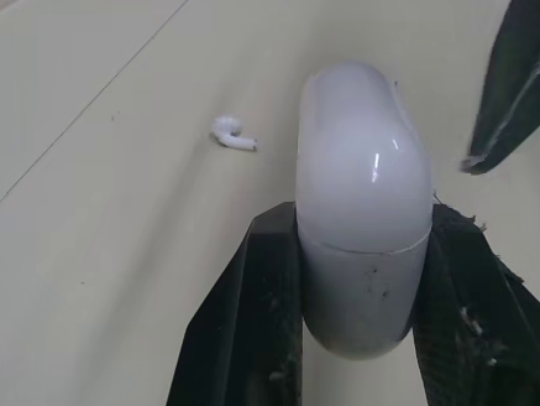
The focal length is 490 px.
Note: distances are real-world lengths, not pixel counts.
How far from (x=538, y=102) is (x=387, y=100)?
23mm

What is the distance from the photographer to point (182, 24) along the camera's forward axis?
395mm

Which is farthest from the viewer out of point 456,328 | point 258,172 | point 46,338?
point 258,172

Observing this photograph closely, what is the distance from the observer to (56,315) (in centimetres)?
21.2

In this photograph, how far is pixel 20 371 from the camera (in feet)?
0.639

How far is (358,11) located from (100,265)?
29.1 centimetres

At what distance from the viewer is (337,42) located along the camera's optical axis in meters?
0.356

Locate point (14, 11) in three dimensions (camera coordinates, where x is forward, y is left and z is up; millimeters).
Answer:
(422, 218, 163)

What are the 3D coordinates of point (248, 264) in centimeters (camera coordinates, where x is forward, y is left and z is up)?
(6.8, 0.3, -0.8)

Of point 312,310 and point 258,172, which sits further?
point 258,172

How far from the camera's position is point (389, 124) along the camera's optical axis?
2.81 inches

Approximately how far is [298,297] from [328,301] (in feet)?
0.035

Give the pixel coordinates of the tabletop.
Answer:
(103, 249)

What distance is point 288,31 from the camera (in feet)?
1.216

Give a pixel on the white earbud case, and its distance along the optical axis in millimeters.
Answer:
[360,175], 66 millimeters

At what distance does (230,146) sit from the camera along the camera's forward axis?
279mm

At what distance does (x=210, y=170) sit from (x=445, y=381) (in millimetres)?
214

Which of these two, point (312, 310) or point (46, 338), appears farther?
point (46, 338)

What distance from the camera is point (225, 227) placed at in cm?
24.0
